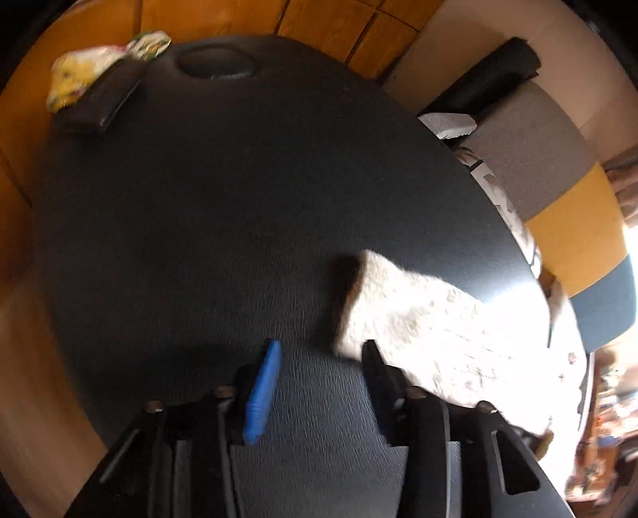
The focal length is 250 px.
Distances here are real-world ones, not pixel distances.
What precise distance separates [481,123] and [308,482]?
0.989 meters

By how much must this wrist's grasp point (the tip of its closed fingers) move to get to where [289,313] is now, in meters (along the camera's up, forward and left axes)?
(0.013, 0.015, 0.017)

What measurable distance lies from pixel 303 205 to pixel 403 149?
0.586ft

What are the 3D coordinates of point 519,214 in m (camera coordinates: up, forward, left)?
(0.219, 0.611, -0.695)

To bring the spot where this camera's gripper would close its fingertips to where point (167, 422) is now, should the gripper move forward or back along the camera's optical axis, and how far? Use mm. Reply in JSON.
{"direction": "back", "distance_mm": 71}

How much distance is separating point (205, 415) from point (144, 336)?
79 mm

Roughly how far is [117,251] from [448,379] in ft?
0.837

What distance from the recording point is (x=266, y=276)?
0.149 m

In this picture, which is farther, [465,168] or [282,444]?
[465,168]

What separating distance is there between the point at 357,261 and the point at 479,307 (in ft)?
0.452

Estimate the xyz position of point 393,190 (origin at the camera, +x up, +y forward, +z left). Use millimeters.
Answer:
(86, 222, -74)

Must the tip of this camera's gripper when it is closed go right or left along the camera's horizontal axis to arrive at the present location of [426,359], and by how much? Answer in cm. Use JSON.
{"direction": "right", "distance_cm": 7.9}

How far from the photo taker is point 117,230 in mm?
121

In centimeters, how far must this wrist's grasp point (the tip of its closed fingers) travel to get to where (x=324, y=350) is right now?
1.8

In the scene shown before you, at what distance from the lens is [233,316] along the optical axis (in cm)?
13.3

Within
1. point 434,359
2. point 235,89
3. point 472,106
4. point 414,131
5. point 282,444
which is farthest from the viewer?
point 472,106

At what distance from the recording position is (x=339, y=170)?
8.08 inches

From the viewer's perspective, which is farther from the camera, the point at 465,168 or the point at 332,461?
the point at 465,168

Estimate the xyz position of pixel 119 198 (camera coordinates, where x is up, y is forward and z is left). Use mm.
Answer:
(59, 128, 145)

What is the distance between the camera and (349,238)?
0.182 meters

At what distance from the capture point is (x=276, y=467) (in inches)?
4.28

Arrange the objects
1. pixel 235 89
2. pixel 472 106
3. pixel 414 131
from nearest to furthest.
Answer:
pixel 235 89, pixel 414 131, pixel 472 106

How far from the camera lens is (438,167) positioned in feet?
0.905

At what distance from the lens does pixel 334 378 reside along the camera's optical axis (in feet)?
0.462

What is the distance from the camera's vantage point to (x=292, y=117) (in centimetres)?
21.5

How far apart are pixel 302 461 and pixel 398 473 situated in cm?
7.4

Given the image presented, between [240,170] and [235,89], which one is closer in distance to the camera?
[240,170]
